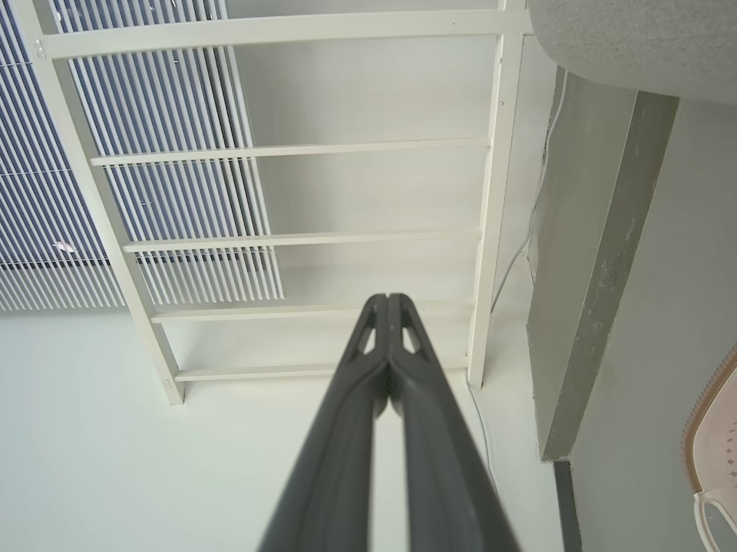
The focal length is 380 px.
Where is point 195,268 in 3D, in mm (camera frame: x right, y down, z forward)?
(-451, -18, 986)

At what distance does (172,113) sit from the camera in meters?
0.782

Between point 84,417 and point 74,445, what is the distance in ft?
0.248

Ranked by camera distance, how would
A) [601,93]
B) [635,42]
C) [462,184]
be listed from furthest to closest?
[462,184] > [601,93] > [635,42]

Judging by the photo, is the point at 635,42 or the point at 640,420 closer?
the point at 635,42

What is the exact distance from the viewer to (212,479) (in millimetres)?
1002

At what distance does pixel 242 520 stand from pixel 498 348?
0.832 meters

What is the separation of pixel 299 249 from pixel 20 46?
780 mm

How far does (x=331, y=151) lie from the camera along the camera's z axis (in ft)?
2.485

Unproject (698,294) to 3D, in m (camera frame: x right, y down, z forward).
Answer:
(0.508, 0.028, 0.552)

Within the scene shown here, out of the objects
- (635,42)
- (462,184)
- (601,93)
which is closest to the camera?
(635,42)

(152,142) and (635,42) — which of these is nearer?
(635,42)

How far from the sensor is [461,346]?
3.503ft

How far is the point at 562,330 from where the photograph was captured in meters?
0.863

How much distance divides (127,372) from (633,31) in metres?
1.307

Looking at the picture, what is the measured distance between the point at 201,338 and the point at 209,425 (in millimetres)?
245

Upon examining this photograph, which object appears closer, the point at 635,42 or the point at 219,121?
the point at 635,42

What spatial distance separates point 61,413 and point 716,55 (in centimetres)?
147.1

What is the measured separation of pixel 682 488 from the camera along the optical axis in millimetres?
598

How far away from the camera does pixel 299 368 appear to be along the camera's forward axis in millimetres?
1048

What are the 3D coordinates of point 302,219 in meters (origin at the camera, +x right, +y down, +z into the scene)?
(-0.189, -0.163, 1.096)

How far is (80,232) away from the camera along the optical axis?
41.16 inches

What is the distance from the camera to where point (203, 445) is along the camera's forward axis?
102.9cm
